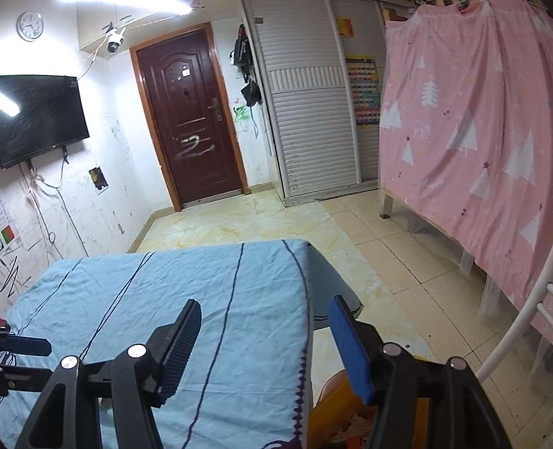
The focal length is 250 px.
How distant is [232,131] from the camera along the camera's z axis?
2432 millimetres

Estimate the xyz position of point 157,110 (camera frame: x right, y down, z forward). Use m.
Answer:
(-1.248, -1.246, 2.205)

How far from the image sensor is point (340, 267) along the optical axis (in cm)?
139.8

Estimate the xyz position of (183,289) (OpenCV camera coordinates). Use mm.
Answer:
(-112, 77, 271)

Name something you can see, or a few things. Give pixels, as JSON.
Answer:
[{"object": "yellow bin", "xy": [326, 420]}]

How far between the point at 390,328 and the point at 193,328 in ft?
3.63

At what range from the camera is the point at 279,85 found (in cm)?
177.4

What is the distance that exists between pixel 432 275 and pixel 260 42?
205.8 cm

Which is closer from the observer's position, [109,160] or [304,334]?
[304,334]

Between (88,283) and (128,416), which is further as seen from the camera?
(88,283)

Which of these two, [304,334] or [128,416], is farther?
[304,334]

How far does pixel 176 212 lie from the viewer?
8.801 feet

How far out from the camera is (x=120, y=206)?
6.229ft

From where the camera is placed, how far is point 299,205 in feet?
7.37

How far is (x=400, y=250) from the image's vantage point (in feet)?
4.66

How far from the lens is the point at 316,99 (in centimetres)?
187.3

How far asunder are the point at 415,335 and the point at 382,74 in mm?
2207

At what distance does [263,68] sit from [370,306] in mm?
1848
